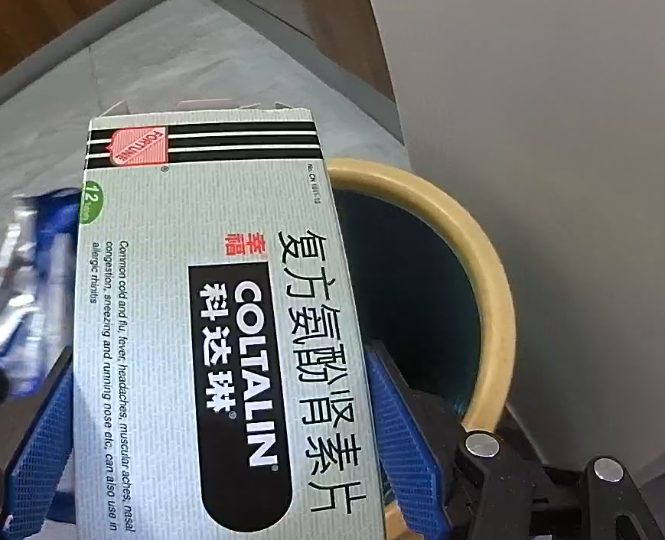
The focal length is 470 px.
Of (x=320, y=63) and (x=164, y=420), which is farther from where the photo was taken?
(x=320, y=63)

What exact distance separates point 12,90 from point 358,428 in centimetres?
184.4

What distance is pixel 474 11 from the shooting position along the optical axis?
188mm

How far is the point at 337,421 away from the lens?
10.5 cm

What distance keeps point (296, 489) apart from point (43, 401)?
0.058 meters

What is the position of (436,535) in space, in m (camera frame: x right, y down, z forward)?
(0.021, 0.047, 0.073)

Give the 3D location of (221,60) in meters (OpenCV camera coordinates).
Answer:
(-0.249, -0.500, 1.015)

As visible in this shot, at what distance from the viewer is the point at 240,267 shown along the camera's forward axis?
11.5 centimetres

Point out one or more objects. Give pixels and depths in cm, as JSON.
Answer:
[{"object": "wrapper", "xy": [42, 281], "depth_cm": 18.1}, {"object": "bin", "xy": [493, 311], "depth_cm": 22.4}, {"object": "grey-green medicine box", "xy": [218, 342], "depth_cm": 10.6}]

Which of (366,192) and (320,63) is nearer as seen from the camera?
(366,192)

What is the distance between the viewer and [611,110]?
151 mm

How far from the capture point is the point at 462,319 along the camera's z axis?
0.287 m

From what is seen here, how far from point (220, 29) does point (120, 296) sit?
1244mm

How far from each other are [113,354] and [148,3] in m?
1.753

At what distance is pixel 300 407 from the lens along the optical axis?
4.12 inches

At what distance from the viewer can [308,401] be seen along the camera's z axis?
105 millimetres

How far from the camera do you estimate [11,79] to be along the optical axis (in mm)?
1324

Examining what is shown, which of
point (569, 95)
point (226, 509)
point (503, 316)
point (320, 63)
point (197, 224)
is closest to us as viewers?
point (226, 509)
